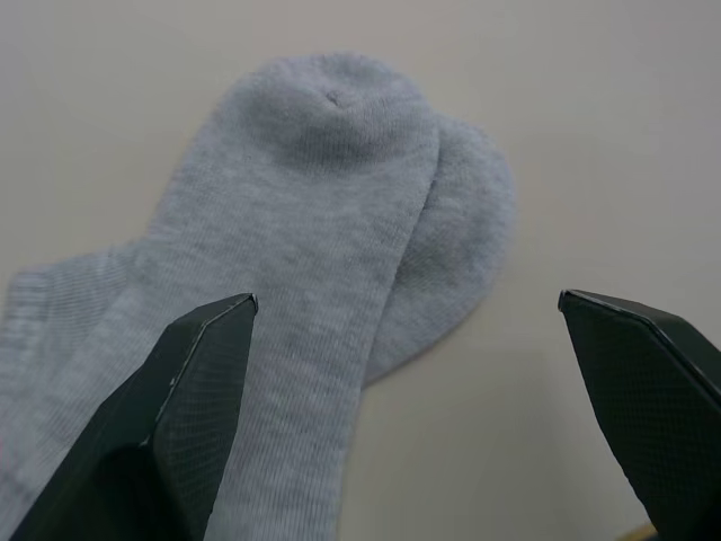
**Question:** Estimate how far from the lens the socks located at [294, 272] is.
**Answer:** I'd say 5 in.

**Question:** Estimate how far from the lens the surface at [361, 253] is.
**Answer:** I'd say 5 in.

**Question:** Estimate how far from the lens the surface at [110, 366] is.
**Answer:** I'd say 4 in.

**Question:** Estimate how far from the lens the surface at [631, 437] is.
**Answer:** I'd say 3 in.

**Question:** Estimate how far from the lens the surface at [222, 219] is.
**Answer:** I'd say 5 in.

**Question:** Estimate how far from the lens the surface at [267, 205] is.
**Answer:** I'd say 5 in.

